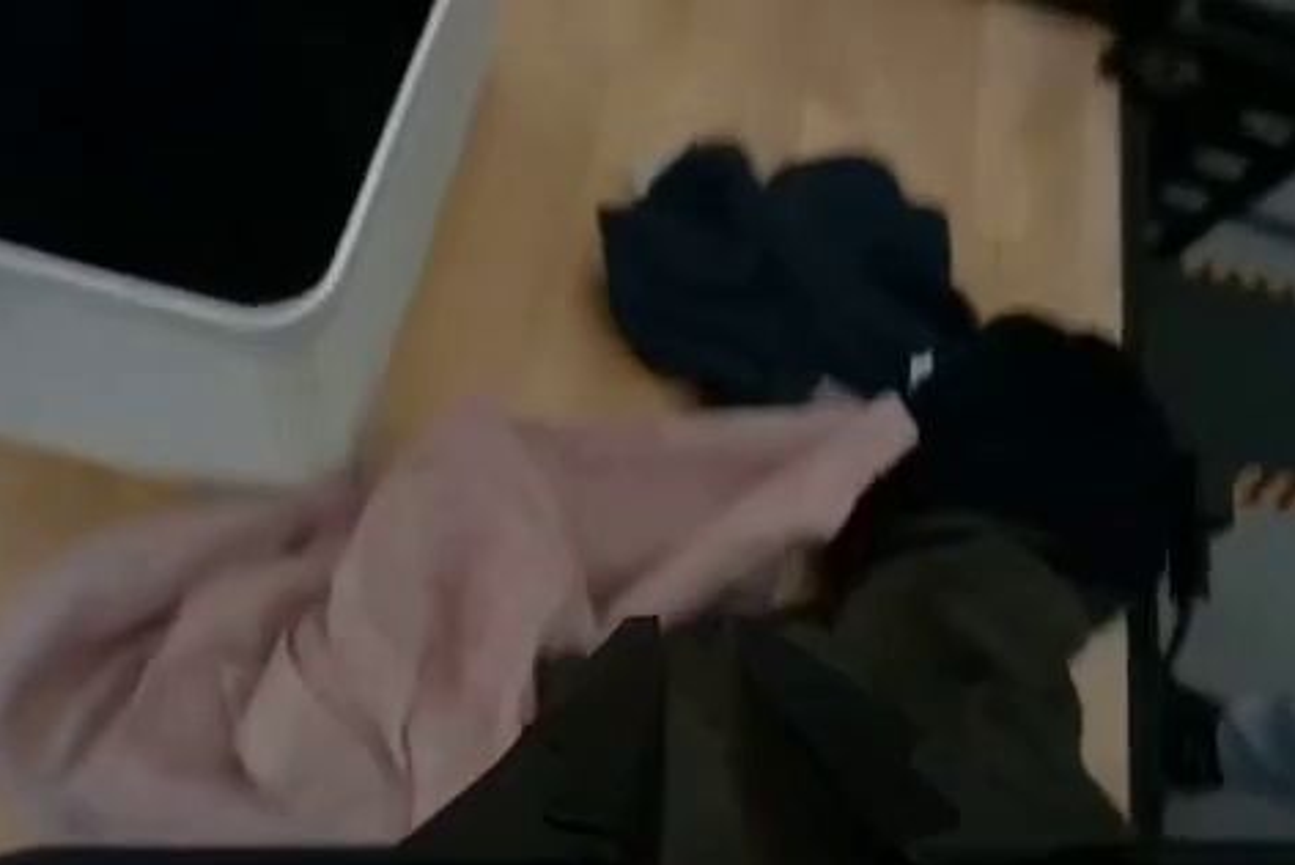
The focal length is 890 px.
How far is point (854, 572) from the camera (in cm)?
46.2
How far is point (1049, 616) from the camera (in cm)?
43.7
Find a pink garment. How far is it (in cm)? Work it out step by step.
Pixel: (264, 660)
Opposite edges: (1, 770), (870, 478)
Span in pixels = √((870 - 1)² + (770 - 478)²) = 917 px
Actual span ≈ 39.4 cm
Distance from the camera = focal length × actual span / span in pixels = 890 × 39.4 / 917 = 38.2 cm
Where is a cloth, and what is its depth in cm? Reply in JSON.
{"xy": [783, 297], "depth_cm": 48.4}
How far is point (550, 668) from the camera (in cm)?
37.2
